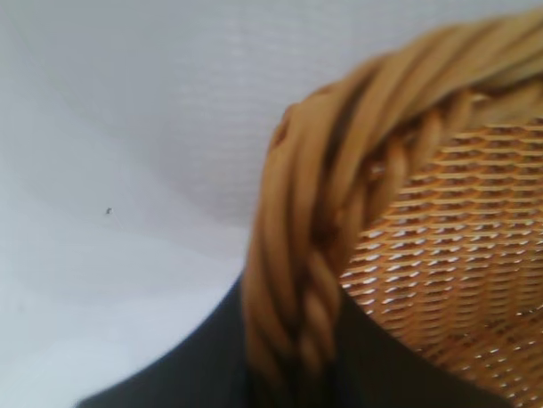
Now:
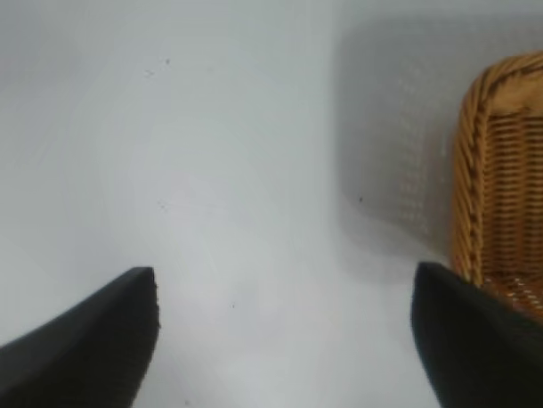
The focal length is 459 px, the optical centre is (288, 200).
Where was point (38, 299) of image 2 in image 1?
out of view
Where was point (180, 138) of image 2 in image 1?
out of view
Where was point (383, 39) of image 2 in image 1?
out of view
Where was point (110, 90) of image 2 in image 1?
out of view
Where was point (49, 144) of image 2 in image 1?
out of view
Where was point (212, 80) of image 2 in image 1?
out of view
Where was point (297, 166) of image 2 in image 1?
out of view
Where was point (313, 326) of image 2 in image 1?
out of view
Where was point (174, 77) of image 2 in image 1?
out of view
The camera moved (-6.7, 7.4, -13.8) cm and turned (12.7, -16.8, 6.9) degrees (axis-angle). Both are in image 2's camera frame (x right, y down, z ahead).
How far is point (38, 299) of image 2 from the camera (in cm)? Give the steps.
Same point in image 1: out of view, so can't triangulate
Depth by eye: about 34.2 cm
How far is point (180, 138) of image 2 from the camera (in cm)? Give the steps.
Same point in image 1: out of view, so can't triangulate
Depth by eye: about 32.5 cm
